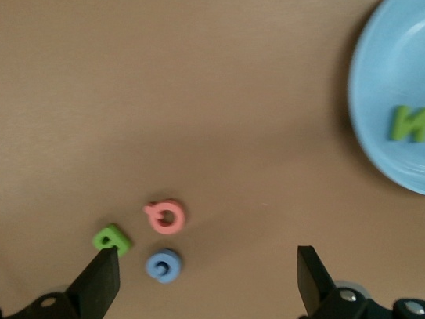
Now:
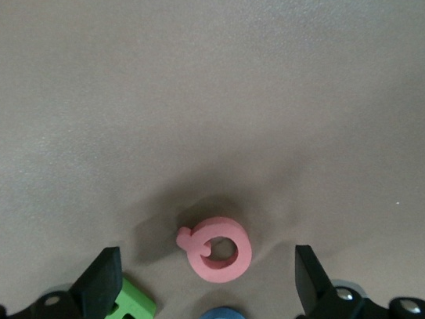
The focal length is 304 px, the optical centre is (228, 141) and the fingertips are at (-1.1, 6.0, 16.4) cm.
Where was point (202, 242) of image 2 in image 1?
[157, 211]
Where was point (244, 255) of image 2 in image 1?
[180, 222]
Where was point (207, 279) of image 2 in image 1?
[158, 231]
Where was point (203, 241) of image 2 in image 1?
[157, 211]
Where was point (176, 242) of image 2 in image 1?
[142, 209]
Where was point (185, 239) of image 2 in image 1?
[147, 208]
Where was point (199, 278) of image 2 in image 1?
[153, 230]
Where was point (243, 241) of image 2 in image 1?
[180, 214]
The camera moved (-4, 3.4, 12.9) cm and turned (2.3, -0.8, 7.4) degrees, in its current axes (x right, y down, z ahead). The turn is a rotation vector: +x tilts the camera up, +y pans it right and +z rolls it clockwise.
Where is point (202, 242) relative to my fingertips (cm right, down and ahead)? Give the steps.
In image 1: (157, 211)
Lens distortion: small
With the camera's turn undone = (157, 211) rotated by (-2.3, 0.8, -7.4) degrees = (171, 232)
Disparity in x = 171 - 202 = -31 px
Pixels from centre = 171 - 228 = -57 px
Depth = (focal length * move right - pixels from centre * move ahead) / disparity = (304 * (-4) - (-57) * 12.9) / (-31) = (-1216 - (-735.3)) / (-31) = -480.7 / (-31) = 15.5 cm
Right of the camera = (x - centre x) * depth / focal length = (202 - 228) * 15.5 / 304 = -1.3 cm
Down from the camera = (y - centre y) * depth / focal length = (242 - 141) * 15.5 / 304 = 5.1 cm
Offset = (right, down, depth) - fingertips = (-1.3, 5.1, 15.5) - (-1.1, 6.0, 16.4) = (-0.2, -0.9, -0.9) cm
Would closing now pinch that exact spot? yes
